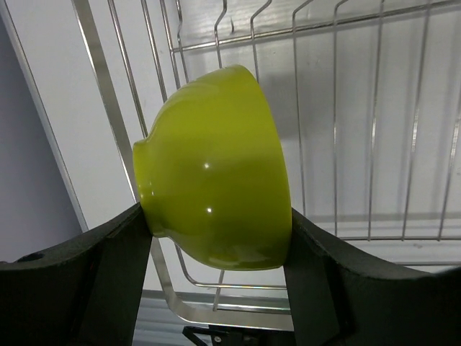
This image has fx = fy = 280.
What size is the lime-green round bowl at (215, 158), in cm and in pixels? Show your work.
True span ≈ 8.7 cm
Edges: (192, 81), (230, 270)
Span in pixels = √((230 − 192)² + (270 − 81)²) = 193 px
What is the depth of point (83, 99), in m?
0.30
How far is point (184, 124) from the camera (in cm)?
11.6
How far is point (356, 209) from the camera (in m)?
0.29
